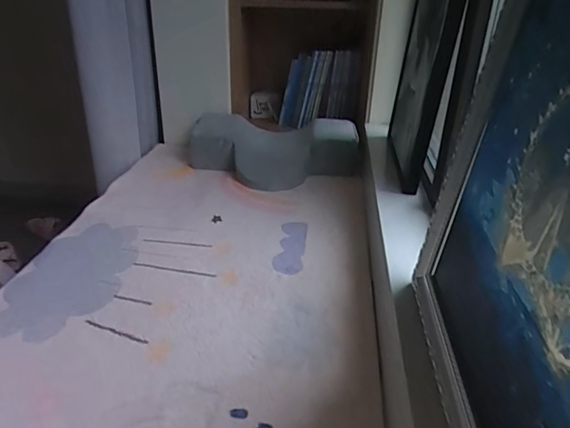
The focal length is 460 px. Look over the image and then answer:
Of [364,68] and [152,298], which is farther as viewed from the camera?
[364,68]

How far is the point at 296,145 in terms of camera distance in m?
1.440

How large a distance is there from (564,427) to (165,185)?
1107 millimetres

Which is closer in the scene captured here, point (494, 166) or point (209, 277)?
point (494, 166)

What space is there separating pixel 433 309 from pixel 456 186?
0.542 feet

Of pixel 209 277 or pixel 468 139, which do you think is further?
pixel 209 277

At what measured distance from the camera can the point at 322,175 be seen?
144.0cm

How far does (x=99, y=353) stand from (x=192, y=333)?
0.493 feet

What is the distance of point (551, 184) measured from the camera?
1.242ft

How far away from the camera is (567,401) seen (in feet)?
1.027

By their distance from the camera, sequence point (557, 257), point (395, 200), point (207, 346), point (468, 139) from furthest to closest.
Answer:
point (395, 200)
point (207, 346)
point (468, 139)
point (557, 257)

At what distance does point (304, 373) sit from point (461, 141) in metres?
0.410

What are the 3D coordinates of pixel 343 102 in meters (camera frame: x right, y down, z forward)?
(0.208, -0.398, 1.639)

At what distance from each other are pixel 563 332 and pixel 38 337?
76.4cm

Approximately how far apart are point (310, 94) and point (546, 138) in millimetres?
1335

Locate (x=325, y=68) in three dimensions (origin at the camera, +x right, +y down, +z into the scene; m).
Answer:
(0.142, -0.517, 1.628)

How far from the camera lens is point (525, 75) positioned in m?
0.462

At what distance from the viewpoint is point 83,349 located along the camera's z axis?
0.753 meters

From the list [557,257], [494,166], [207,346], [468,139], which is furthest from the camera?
[207,346]

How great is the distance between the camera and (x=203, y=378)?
69.2 centimetres

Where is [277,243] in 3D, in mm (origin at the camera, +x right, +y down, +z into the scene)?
(-17, 69, 1054)

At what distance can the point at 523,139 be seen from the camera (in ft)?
1.453

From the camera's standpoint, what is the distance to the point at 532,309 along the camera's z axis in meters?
0.376
